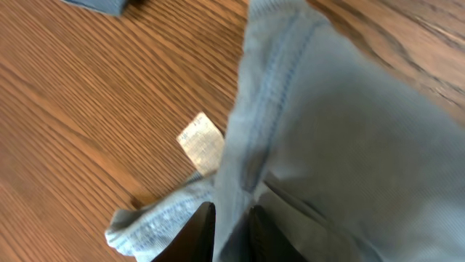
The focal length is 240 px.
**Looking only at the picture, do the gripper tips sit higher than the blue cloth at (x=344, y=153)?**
No.

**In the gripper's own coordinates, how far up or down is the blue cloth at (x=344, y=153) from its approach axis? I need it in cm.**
Up: 1.5 cm.

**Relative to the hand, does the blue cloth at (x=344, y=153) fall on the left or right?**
Right.

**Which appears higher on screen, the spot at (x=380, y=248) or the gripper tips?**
The gripper tips.

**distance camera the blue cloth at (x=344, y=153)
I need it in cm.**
11.0 cm.

